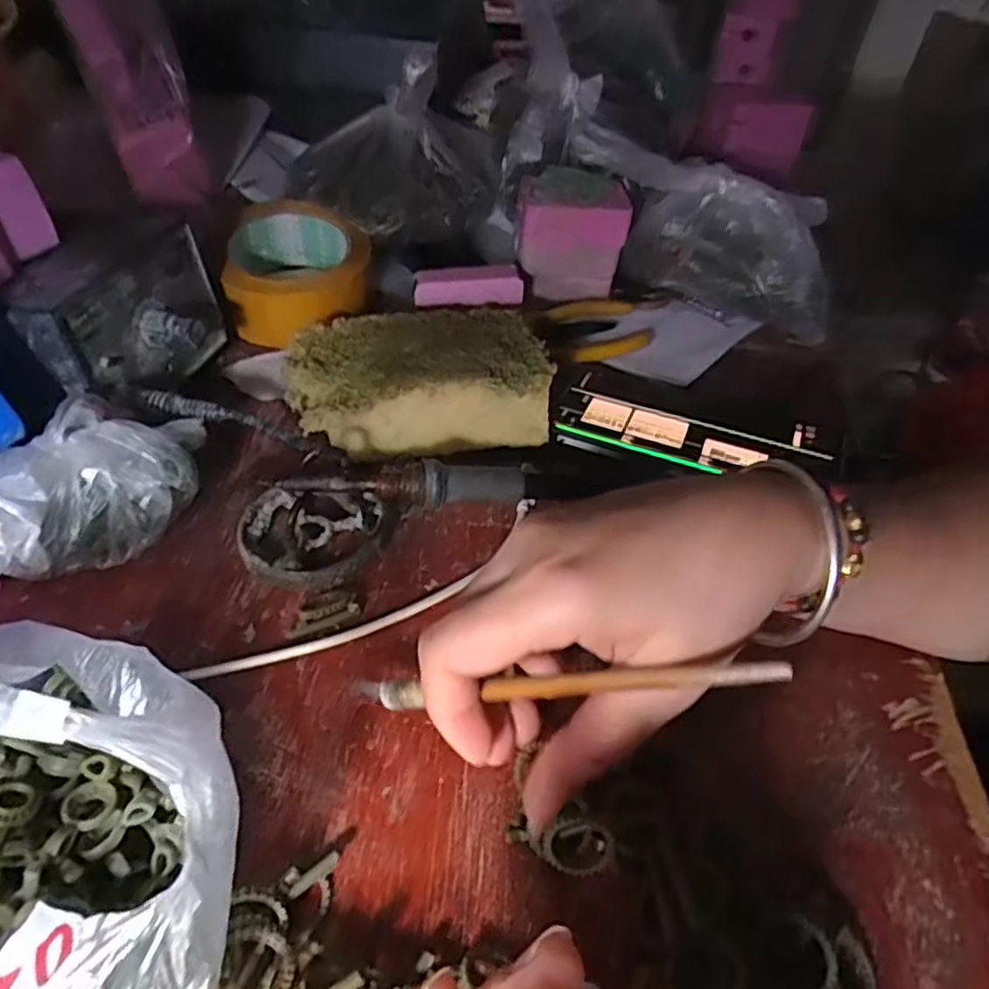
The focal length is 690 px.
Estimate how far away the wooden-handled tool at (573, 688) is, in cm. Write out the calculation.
Edges: (362, 697), (792, 674)
Physical size parallel to the image plane ≈ 13.9 cm
Size in the image = √((792 - 362)² + (697 - 674)²) = 431 px
Distance = focal length · physical size / size in the image = 690 · 13.9 / 431 = 22.3 cm
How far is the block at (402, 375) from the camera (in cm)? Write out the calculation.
Edges: (284, 394), (556, 373)
Physical size parallel to the image plane ≈ 15.4 cm
Size in the image = √((556 - 284)² + (394 - 373)²) = 273 px
Distance = focal length · physical size / size in the image = 690 · 15.4 / 273 = 38.9 cm
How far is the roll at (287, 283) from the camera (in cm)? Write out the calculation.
Edges: (220, 274), (370, 274)
Physical size parallel to the image plane ≈ 10.1 cm
Size in the image = 370 - 220 = 150 px
Distance = focal length · physical size / size in the image = 690 · 10.1 / 150 = 46.5 cm
